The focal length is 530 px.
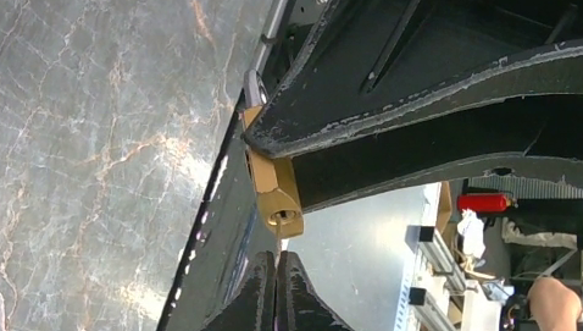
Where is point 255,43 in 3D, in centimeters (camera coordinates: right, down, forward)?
(-3.5, -11.6, 51.3)

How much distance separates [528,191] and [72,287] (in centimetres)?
421.6

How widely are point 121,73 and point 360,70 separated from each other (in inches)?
10.08

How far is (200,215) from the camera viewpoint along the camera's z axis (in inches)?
17.10

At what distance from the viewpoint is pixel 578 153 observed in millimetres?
175

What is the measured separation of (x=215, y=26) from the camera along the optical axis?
46.2 centimetres

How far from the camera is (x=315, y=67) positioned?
160 millimetres

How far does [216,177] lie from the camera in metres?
0.455

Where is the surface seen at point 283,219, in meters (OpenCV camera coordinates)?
(-0.003, 0.017, 0.167)

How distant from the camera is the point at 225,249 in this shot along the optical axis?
1.500 ft

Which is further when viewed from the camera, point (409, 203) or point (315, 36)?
point (409, 203)

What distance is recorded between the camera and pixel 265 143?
6.01 inches

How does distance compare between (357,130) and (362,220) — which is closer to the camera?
(357,130)

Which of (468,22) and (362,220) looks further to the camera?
(362,220)

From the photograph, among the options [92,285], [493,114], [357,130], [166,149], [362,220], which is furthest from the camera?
[362,220]

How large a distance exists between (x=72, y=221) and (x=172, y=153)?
102 mm

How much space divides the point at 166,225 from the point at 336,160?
0.243m

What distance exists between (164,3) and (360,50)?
291 millimetres

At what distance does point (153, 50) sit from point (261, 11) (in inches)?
6.28

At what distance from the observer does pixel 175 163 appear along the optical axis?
0.411 m

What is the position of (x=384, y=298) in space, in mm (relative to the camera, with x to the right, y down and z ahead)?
(135, 193, 759)

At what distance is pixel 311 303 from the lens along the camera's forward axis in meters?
0.100

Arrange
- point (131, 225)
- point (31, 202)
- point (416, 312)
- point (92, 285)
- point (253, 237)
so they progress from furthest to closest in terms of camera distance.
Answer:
point (416, 312), point (253, 237), point (131, 225), point (92, 285), point (31, 202)
